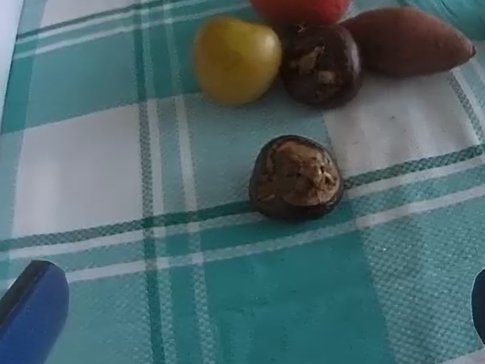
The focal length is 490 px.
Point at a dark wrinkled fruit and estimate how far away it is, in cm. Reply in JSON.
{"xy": [322, 66], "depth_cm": 25.1}
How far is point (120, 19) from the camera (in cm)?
33.2
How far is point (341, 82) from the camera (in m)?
0.250
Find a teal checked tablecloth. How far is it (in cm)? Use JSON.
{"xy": [290, 316], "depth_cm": 19.9}
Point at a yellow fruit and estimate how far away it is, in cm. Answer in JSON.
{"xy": [236, 60], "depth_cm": 24.4}
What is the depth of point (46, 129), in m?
0.275
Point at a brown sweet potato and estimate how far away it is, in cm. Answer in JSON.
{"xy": [406, 42], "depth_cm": 25.3}
